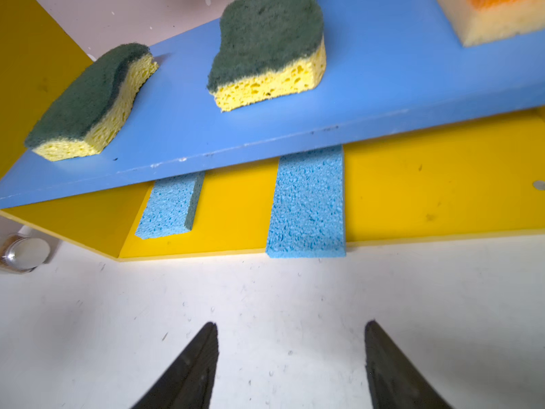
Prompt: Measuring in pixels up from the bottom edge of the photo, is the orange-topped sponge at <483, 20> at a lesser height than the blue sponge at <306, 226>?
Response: No

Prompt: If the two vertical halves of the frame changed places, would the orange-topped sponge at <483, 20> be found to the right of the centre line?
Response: No

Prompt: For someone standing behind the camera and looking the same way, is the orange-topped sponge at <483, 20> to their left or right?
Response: Right

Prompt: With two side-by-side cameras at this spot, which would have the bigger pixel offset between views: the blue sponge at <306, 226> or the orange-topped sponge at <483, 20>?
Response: The orange-topped sponge

